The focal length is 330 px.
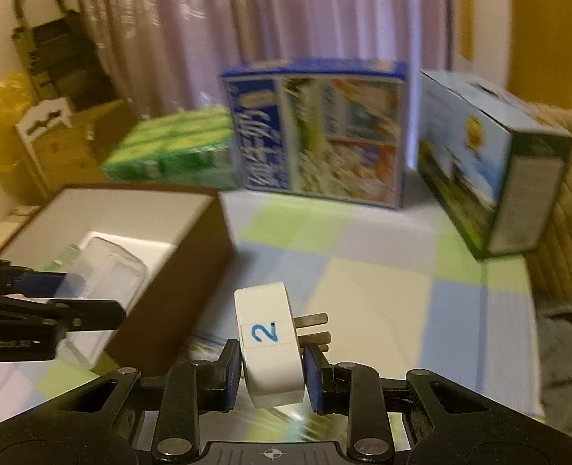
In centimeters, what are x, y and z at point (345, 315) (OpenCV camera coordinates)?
(7.3, 10.0, 39.5)

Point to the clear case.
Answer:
(106,273)

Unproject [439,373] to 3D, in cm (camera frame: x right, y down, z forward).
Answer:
(17.1, 14.9, 31.8)

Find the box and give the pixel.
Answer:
[165, 246]

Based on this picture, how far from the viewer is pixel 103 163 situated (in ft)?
3.833

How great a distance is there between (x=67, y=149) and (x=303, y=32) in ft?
3.605

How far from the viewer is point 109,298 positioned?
19.0 cm

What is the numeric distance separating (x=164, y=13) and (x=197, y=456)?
72.33 inches

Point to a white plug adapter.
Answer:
(268, 345)

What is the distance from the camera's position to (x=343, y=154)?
0.516 m

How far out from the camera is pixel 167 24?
4.565ft

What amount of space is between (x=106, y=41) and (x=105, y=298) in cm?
202.9

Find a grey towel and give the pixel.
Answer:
[560,363]

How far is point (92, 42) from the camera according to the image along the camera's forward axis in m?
1.572

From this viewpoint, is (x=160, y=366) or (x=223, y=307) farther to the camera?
(x=223, y=307)

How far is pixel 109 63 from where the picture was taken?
164.6cm

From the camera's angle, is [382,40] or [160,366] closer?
[160,366]

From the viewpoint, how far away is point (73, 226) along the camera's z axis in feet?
1.823

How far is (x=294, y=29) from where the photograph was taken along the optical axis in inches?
50.32

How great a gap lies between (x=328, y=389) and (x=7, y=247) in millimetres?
569

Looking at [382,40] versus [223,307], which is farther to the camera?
[382,40]
